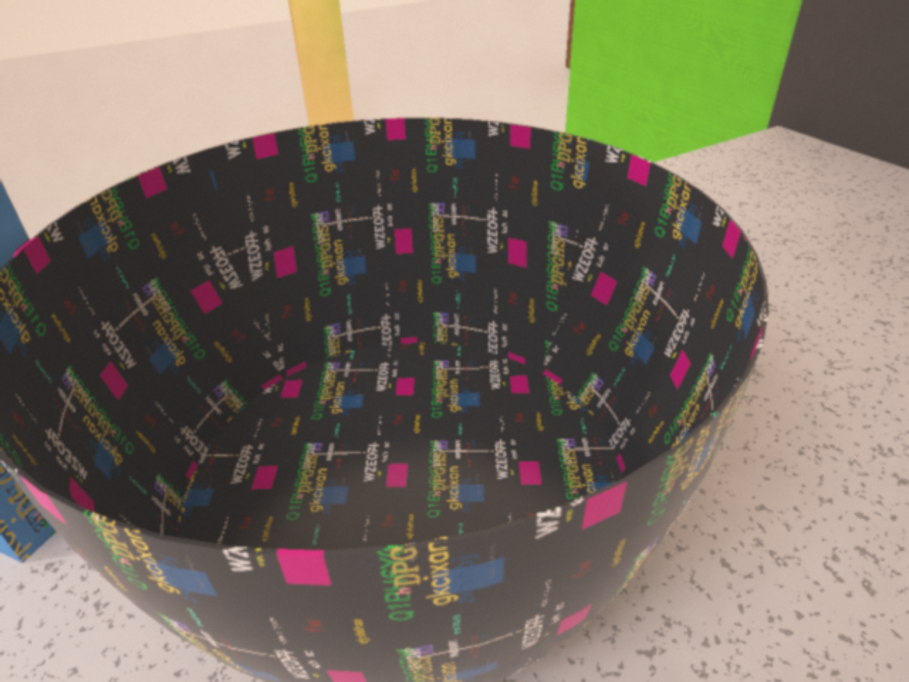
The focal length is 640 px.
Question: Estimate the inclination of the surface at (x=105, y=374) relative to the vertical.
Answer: approx. 11°

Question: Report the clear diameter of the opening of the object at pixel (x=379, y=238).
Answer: approx. 0.25 m

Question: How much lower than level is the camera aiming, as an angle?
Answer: approx. 38°

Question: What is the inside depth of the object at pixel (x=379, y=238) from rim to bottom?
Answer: approx. 0.13 m

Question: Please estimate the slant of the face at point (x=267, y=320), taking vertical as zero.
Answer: approx. 17°

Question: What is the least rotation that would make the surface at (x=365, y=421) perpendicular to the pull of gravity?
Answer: approx. 0°

